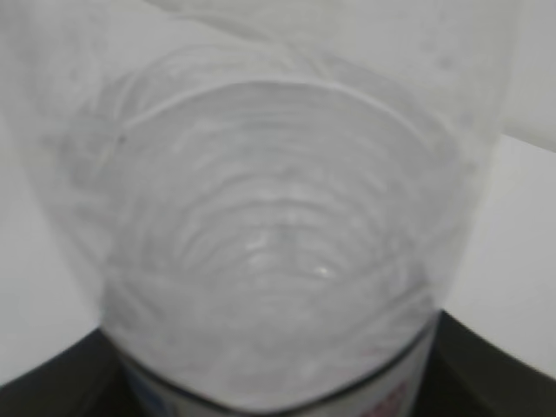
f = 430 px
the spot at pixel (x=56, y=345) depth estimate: 8.3in
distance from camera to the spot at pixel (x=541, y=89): 12.8in
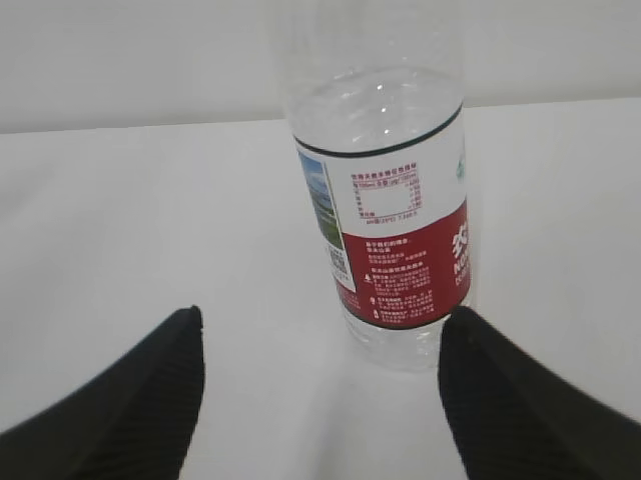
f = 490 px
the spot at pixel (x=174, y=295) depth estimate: 12.2in
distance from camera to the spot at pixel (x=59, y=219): 16.3in
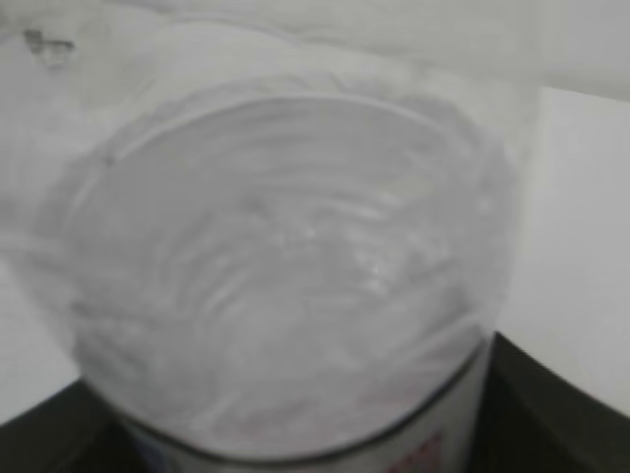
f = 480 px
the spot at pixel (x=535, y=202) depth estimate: 10.0in
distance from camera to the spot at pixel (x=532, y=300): 8.2in
